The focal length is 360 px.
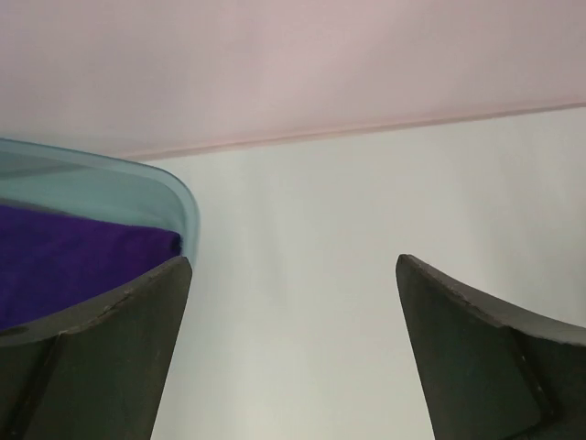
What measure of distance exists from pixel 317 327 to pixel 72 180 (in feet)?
1.167

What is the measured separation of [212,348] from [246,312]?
0.057m

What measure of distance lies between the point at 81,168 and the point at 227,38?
238 millimetres

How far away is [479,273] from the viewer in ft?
1.621

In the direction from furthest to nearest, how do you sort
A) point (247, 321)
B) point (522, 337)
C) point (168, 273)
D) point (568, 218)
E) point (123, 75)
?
1. point (568, 218)
2. point (247, 321)
3. point (123, 75)
4. point (168, 273)
5. point (522, 337)

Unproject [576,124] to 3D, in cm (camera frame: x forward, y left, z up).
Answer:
(62.5, -51.6, 17.3)

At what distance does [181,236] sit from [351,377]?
0.860 ft

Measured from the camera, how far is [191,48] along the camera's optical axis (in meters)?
0.350

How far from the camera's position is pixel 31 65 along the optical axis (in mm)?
330

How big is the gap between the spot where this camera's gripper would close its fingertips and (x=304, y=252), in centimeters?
32.9

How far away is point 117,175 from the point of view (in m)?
0.434

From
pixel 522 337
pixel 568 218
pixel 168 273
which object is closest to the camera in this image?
pixel 522 337

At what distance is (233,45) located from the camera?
1.171 ft

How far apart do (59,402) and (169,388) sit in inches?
14.64

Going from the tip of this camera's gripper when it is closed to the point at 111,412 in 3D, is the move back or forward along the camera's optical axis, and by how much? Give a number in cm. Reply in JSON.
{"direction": "back", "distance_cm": 6.2}

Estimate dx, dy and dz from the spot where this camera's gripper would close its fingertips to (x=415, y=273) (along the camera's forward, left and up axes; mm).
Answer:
(-21, -48, -1)

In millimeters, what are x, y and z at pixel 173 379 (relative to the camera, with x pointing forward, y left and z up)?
(402, 130, -178)

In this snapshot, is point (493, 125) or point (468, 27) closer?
point (468, 27)

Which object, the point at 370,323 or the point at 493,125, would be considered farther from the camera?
the point at 493,125

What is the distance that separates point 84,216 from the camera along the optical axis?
44.7cm

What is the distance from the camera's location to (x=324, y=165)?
0.530 metres

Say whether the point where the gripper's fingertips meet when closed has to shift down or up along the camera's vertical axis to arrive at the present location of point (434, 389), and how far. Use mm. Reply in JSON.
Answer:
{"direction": "down", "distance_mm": 35}

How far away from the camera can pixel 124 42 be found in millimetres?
328

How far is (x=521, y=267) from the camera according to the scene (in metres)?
0.506

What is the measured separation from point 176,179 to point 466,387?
39.2cm

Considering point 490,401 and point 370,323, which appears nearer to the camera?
point 490,401

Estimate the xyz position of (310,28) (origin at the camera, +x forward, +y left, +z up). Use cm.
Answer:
(35.9, -2.3, 19.5)
